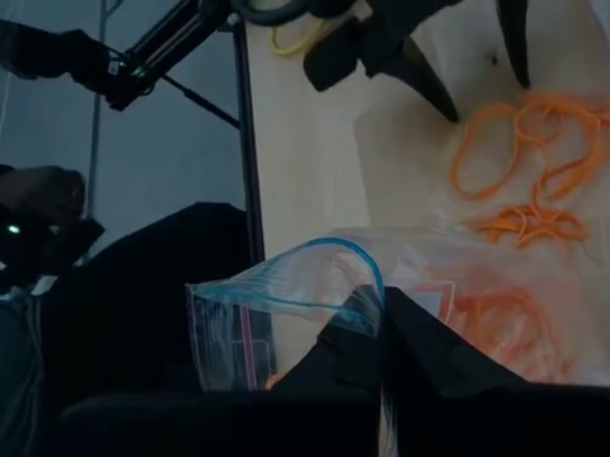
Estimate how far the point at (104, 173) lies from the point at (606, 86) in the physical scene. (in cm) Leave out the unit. 254.6
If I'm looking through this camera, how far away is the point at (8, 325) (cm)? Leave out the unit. 68.8
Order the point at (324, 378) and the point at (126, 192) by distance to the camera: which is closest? point at (324, 378)
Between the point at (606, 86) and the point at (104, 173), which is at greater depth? point at (104, 173)
